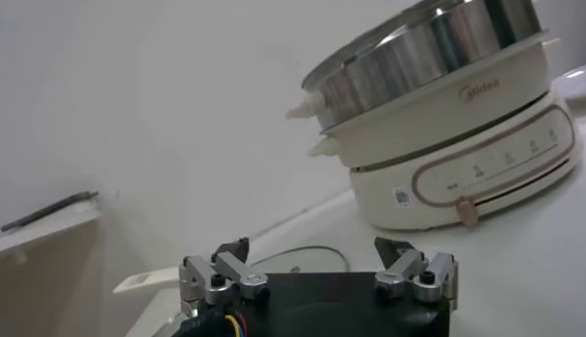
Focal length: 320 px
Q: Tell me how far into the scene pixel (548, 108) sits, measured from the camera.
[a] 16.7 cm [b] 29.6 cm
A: b
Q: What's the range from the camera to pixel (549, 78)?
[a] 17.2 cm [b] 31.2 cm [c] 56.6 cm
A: b
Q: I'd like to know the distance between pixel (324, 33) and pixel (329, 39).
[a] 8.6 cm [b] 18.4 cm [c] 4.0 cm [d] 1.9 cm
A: d
